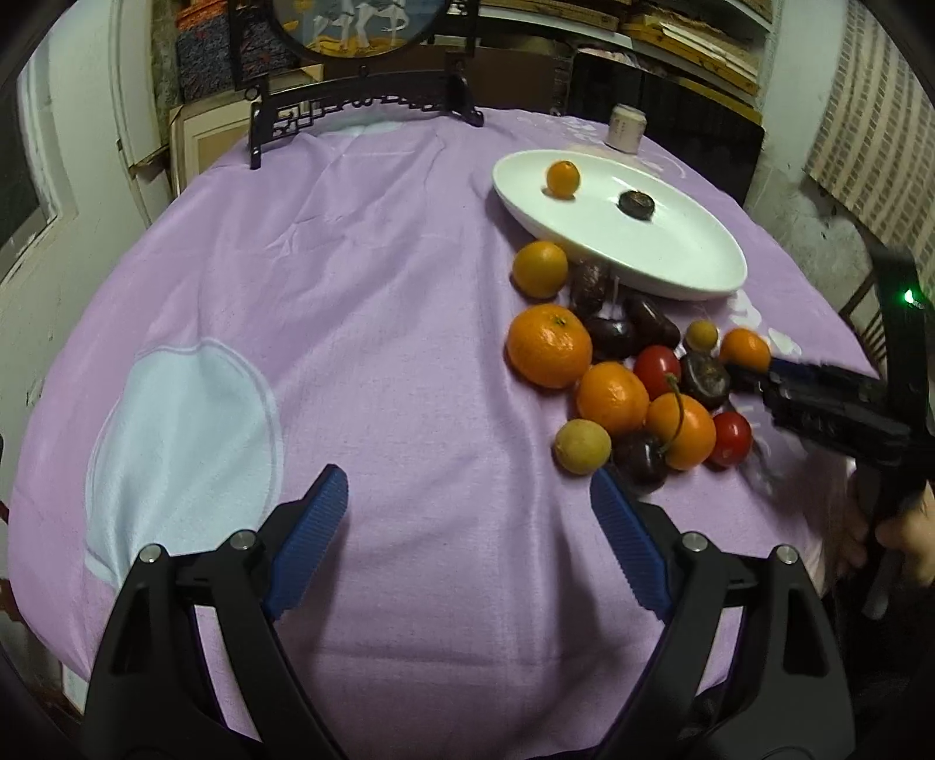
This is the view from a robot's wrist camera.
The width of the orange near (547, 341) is 4 cm.
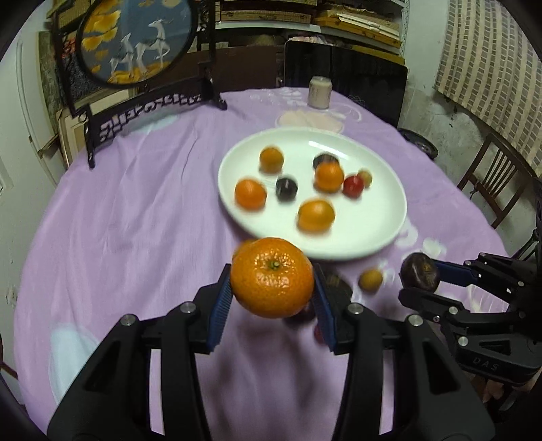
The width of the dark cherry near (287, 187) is 3 cm.
